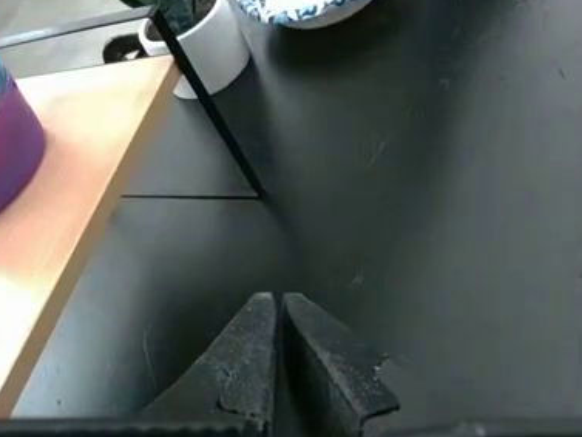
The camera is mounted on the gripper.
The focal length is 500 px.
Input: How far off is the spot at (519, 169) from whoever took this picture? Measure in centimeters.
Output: roughly 36.4 cm
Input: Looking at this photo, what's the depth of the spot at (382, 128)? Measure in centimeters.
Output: roughly 42.6 cm
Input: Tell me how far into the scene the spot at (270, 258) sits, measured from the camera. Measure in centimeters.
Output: roughly 38.2 cm
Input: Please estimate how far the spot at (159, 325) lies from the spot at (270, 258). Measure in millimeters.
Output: roughly 100 mm
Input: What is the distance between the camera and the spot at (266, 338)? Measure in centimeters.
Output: roughly 8.0 cm
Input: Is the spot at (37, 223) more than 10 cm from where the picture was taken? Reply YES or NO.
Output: YES
